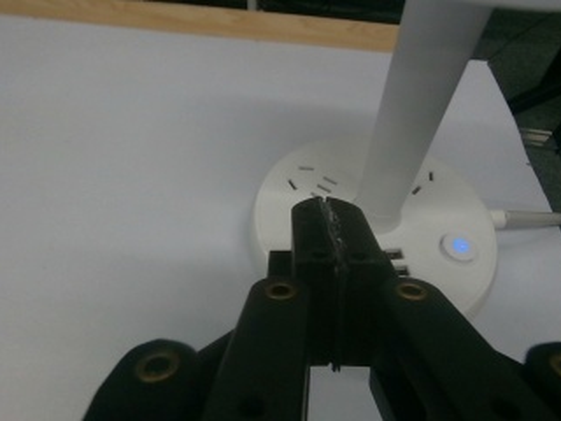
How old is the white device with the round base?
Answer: I can't tell its age from this photo.
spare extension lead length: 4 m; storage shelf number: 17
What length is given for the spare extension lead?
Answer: 4 m
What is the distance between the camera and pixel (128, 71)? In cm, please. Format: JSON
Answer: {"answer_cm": 29.9}
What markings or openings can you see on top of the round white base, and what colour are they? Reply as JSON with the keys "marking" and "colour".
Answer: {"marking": "short, narrow slots", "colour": "dark"}
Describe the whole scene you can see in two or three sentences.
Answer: My dark gripper, with brass-coloured rings at its joints, reaches out over a pale tabletop. Beyond it is a white device with a round base, a thick upright stem, slots and a glowing button. A strip of light wood runs along the far side, with a dark area past the table.
